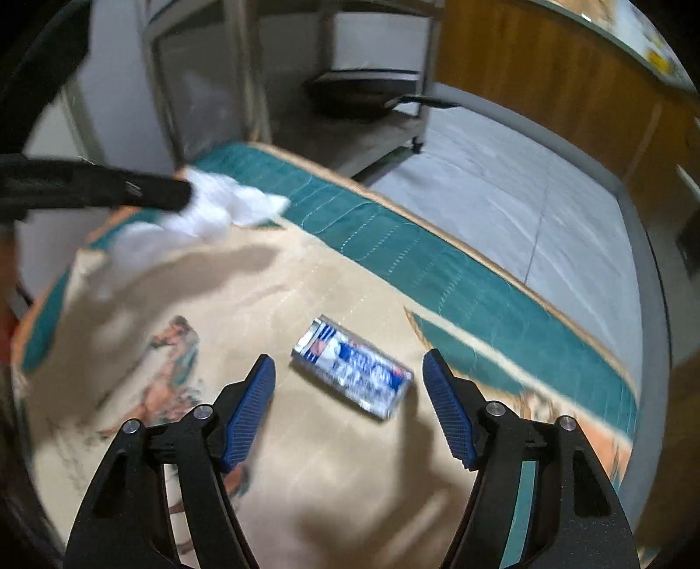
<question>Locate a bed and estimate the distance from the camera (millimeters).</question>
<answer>no bed in view</answer>
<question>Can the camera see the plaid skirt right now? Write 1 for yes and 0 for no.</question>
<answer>0</answer>
<question>what is distance of pixel (173,430) to the camera</question>
<answer>63 millimeters</answer>
<question>Distance of the dark pan from the lens?</question>
<answer>532 millimeters</answer>
